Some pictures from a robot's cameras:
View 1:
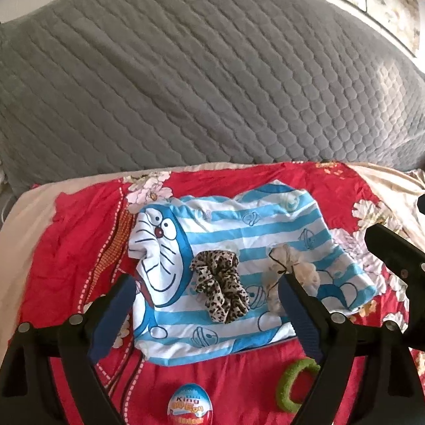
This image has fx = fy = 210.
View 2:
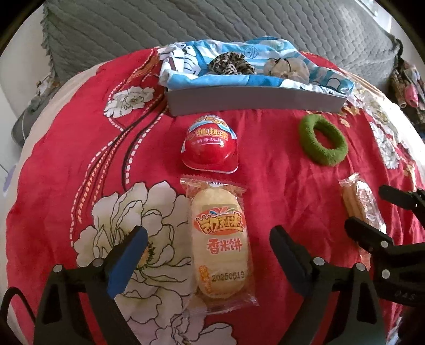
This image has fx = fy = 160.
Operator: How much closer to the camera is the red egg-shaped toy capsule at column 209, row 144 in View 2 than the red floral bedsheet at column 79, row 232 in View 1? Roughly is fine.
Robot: 203 millimeters
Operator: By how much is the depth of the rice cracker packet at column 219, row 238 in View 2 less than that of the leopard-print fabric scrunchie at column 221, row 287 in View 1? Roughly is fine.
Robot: 170 millimeters
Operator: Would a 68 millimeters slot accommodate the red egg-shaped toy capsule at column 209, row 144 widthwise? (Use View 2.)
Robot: Yes
